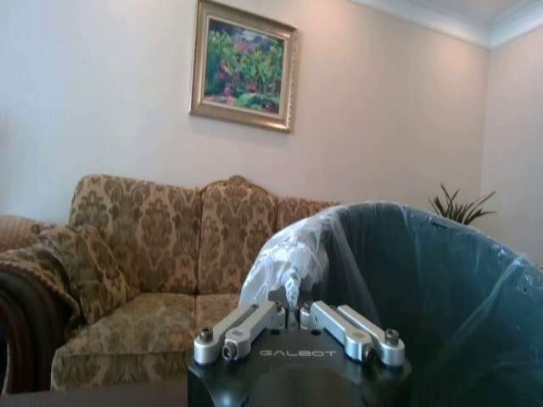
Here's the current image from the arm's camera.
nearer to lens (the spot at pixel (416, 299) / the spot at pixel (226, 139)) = the spot at pixel (416, 299)
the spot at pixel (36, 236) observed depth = 122 centimetres
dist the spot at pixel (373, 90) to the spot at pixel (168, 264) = 209 centimetres
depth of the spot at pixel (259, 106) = 225 centimetres
